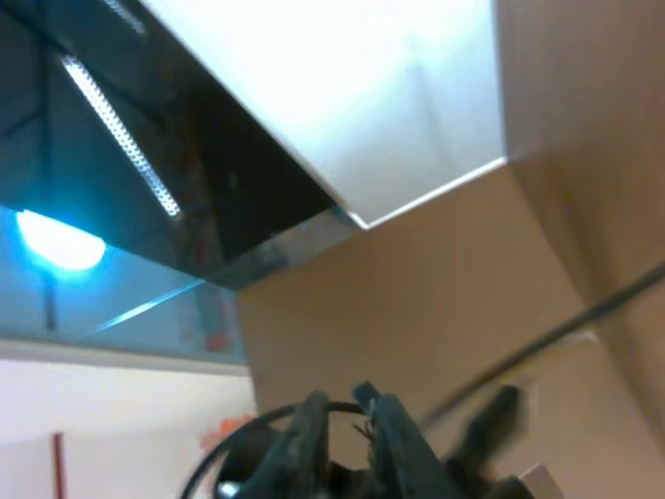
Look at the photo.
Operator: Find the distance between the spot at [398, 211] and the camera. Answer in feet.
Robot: 3.6 feet
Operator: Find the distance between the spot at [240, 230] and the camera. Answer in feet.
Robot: 4.1 feet
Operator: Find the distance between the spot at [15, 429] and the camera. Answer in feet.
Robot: 4.2 feet
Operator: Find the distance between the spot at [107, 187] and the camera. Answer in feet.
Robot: 3.6 feet
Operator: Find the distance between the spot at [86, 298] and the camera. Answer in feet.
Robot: 5.0 feet
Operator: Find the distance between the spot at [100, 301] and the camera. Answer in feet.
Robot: 5.1 feet
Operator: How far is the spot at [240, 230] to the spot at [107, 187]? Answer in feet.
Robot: 1.1 feet
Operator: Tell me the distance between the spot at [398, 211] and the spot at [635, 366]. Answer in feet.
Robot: 1.9 feet
